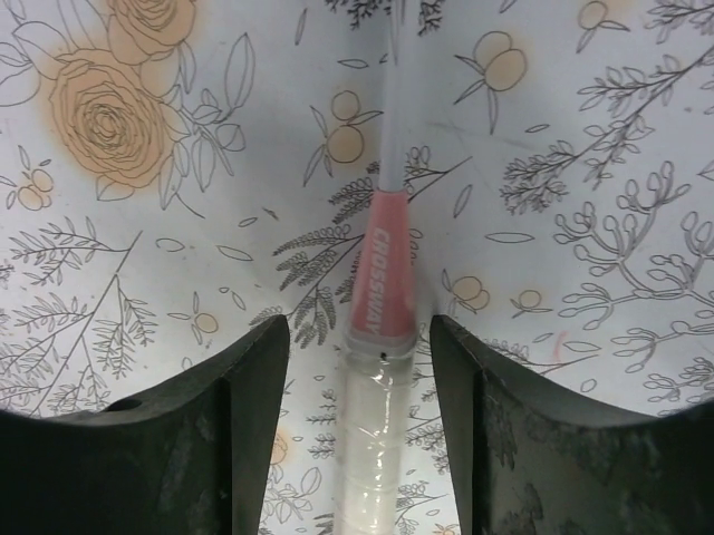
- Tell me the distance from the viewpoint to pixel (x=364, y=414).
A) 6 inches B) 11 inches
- A
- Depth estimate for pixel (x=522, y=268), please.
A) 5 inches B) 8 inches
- A
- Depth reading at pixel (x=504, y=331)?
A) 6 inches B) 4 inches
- A
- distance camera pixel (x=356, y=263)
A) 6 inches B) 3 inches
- A
